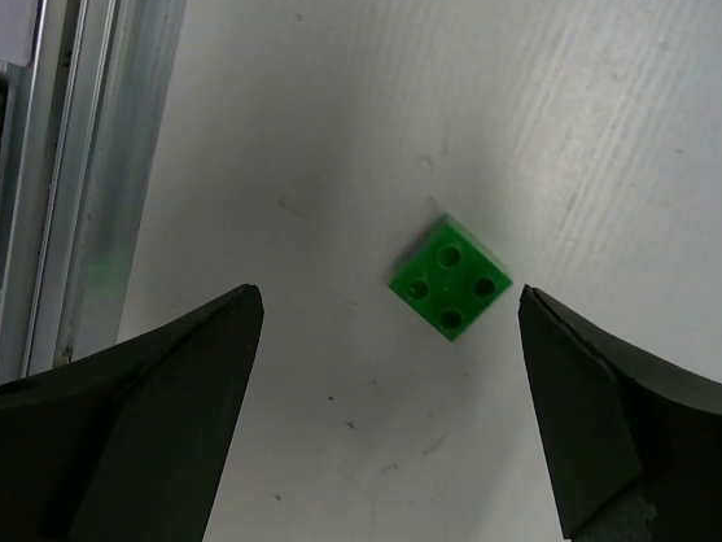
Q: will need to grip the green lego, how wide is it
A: Probably around 3.2cm.
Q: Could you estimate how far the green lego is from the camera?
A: 17.7cm from the camera.
